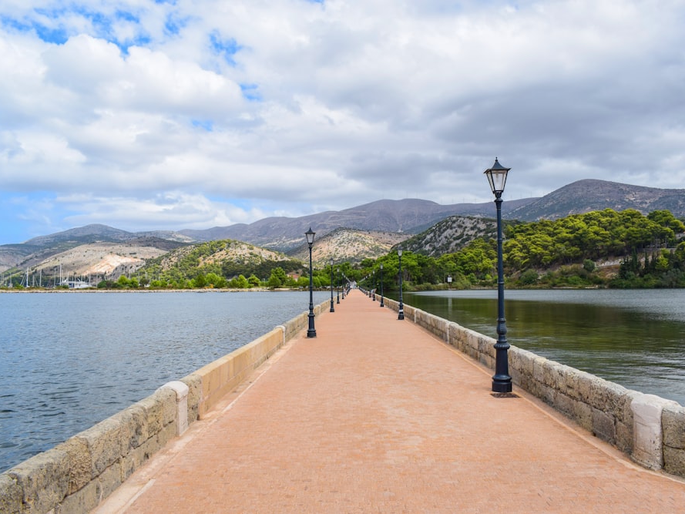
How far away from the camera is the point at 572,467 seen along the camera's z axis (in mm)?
5661

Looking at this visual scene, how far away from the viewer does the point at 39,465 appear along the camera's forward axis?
4.08 metres

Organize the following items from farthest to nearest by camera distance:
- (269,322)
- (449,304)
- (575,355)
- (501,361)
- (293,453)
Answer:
(449,304) → (269,322) → (575,355) → (501,361) → (293,453)

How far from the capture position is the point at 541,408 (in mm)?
8396

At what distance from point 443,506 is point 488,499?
1.42 ft

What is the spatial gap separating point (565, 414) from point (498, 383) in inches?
69.6

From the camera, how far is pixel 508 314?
5533cm

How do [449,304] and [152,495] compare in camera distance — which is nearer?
[152,495]

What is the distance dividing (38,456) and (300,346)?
13623mm

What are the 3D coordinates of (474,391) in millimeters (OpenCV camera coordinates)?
(2335, 2392, 9804)

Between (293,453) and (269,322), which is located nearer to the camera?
(293,453)

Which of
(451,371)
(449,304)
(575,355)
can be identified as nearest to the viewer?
(451,371)

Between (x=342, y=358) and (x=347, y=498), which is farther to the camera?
(x=342, y=358)

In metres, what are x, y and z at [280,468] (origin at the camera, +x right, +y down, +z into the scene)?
(-0.63, 2.17, 5.72)

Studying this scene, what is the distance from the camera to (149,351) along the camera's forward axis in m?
31.3

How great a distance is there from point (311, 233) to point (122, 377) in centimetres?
929

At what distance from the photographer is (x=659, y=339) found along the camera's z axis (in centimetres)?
3335

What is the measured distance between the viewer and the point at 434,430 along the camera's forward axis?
23.6ft

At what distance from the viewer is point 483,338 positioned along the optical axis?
13.3 meters

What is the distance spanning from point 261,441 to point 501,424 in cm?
321

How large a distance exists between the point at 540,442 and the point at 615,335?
32.6 meters

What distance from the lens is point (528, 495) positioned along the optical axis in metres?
4.90

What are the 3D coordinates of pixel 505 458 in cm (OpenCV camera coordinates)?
(176, 218, 600)
